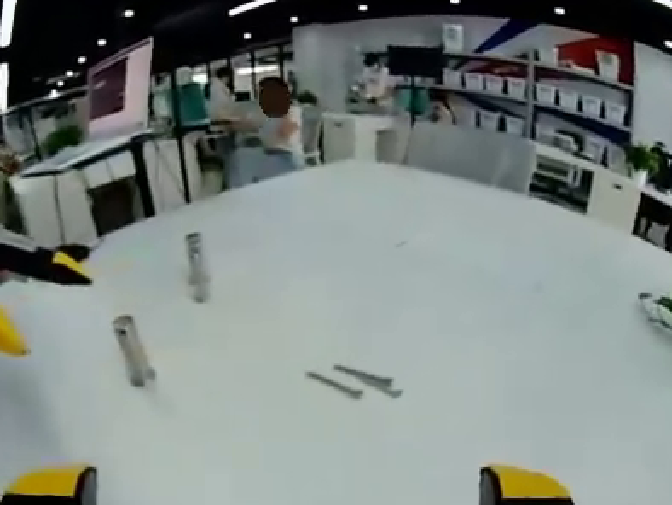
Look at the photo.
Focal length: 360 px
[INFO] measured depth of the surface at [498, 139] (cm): 99.0
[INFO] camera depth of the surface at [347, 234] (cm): 58.4
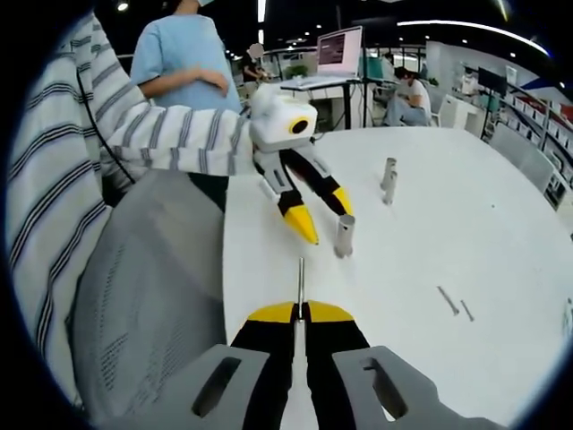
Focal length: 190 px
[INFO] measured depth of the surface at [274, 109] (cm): 18.5
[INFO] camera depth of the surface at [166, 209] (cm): 23.9
